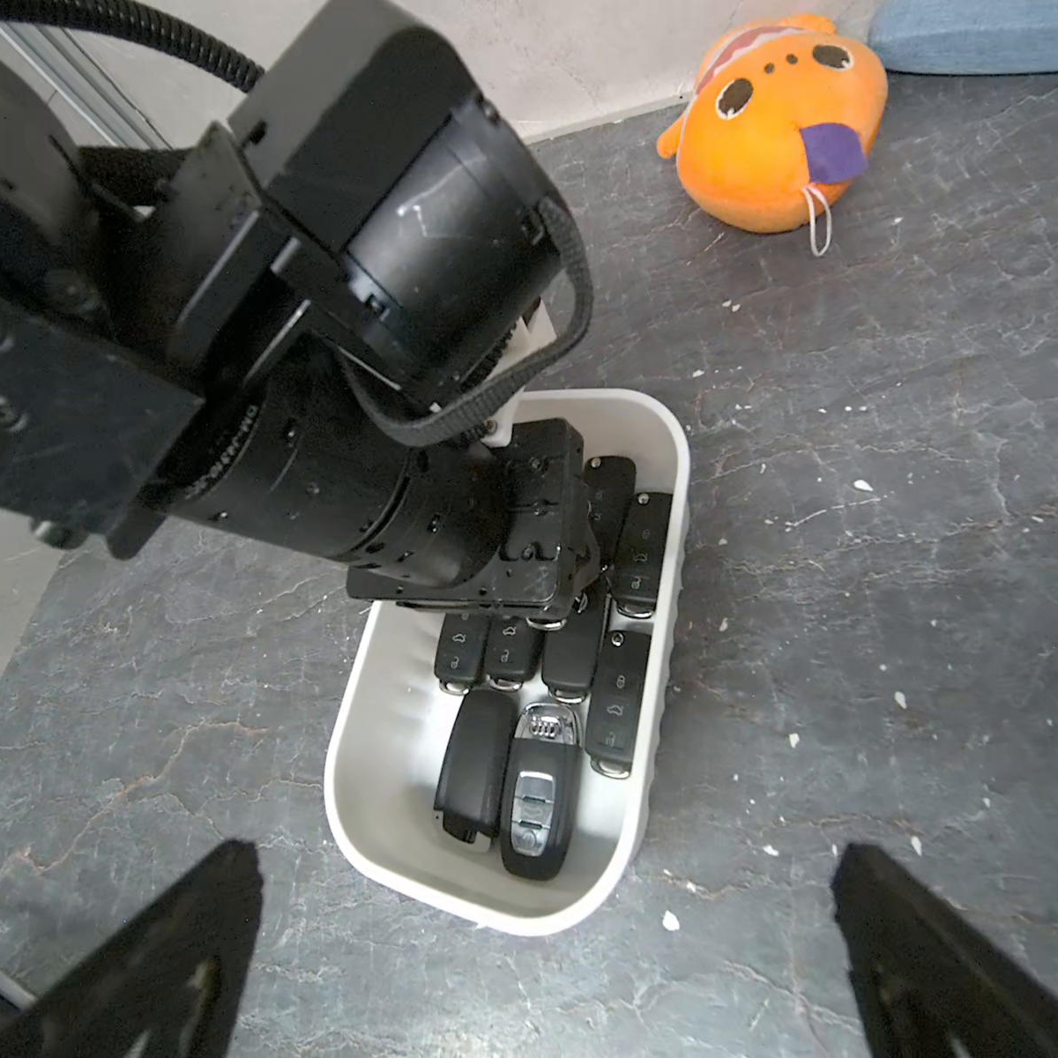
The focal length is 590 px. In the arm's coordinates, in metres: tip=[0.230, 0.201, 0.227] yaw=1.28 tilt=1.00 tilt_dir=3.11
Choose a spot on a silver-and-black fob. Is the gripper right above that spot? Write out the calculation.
Silver-and-black fob: pixel (536, 804)
Where the gripper would land: (733, 870)
Error right in the picture ≈ -0.091 m
Error up in the picture ≈ 0.026 m
Picture right, in the arm's axes = (cos(yaw), sin(yaw)) = (cos(1.28), sin(1.28)) = (0.287, 0.958)
Picture up, in the arm's axes = (-sin(yaw), cos(yaw)) = (-0.958, 0.287)
Move = error right · picture right + error up · picture up = -0.091 · (0.287, 0.958) + 0.026 · (-0.958, 0.287) = (-0.051, -0.080) m
Goal = tip + move = (0.230, 0.201) + (-0.051, -0.080) = (0.179, 0.121) m
Length of the move = √((-0.051)² + (-0.080)²) = 0.095 m
Lined up (within 0.02 m)? 0.095 ≥ 0.02, so no
